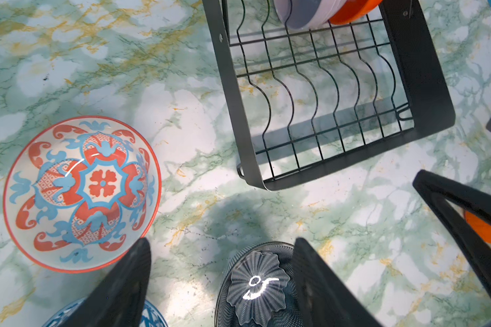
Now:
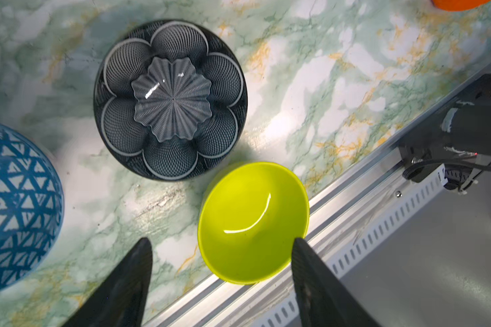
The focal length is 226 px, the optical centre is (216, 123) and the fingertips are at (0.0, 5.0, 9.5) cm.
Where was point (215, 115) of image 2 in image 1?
[290, 309]
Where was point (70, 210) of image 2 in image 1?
out of view
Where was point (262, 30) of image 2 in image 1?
[329, 230]
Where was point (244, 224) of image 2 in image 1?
out of view
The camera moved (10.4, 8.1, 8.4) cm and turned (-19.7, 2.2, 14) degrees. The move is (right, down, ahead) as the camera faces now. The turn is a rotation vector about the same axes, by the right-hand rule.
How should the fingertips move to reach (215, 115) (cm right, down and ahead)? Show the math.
Same point in image 1: (290, 309)
Lens distortion: small
Corrected for the turn = (290, 309) rotated by (19.7, -2.2, -14) degrees = (296, 186)
Parallax in x = 296 − 215 = 81 px
Pixels from centre = 296 − 216 = 80 px
Depth = (focal length × move right − pixels from centre × move ahead) / parallax = (226 × 10.4 − 80 × 8.4) / 81 = (2350.4 − 672) / 81 = 1678.4 / 81 = 20.7 cm
Right of the camera = (x − centre x) × depth / focal length = (215 − 216) × 20.7 / 226 = -0.1 cm
Down from the camera = (y − centre y) × depth / focal length = (115 − 123) × 20.7 / 226 = -0.7 cm
From the fingertips = (right, down, depth) − fingertips = (-0.1, -0.7, 20.7) − (0.0, 5.0, 9.5) = (-0.1, -5.7, 11.2) cm
Between the fingers? no
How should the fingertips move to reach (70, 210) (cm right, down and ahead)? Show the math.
Same point in image 1: out of view, so can't triangulate
Depth by eye ≈ 21.3 cm
Right of the camera ≈ -13.9 cm
Down from the camera ≈ 7.8 cm
From the fingertips = (right, down, depth) − fingertips = (-13.9, 7.8, 21.3) − (0.0, 5.0, 9.5) = (-13.9, 2.8, 11.8) cm
Between the fingers? no
